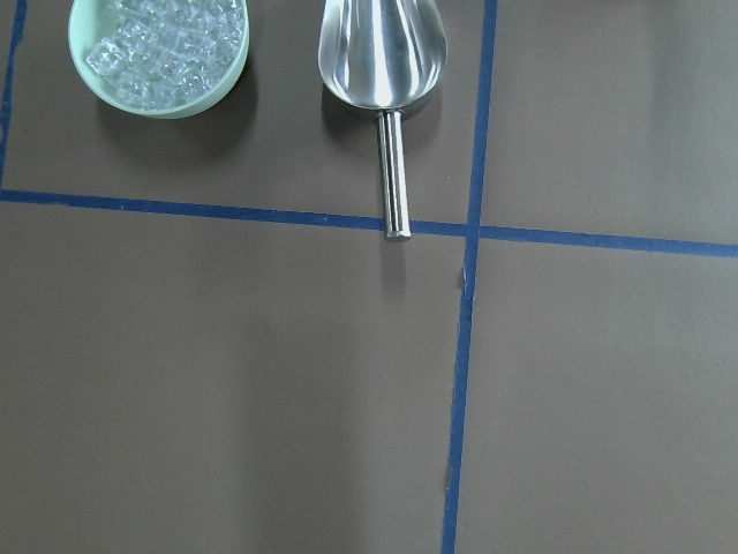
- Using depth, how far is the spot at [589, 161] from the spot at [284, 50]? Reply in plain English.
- The distance is about 10.4 inches.
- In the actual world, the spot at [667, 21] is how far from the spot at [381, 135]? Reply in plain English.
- They're about 10.1 inches apart.
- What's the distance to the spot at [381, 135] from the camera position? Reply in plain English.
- Its depth is about 15.2 inches.
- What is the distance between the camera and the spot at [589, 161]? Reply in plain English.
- 16.6 inches or so.
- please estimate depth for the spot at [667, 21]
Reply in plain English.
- I'd say 16.8 inches.
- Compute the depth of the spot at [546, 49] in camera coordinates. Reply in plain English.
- Around 16.9 inches.
